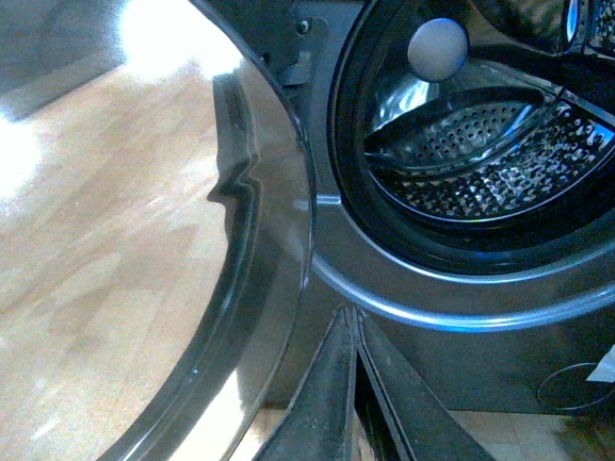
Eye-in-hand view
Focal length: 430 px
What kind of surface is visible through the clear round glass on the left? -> A light wood-look floor
Which is the more faraway one, the spot at [351, 258] or the spot at [566, 433]? Reply in plain English. -> The farther one is the spot at [566, 433].
Next: the spot at [484, 409] or the spot at [106, 195], which is closer to the camera? Reply in plain English. -> Should be the spot at [106, 195].
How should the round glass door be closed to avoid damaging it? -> Push it gently until it latches
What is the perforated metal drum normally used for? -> It holds and tumbles laundry while the machine runs.
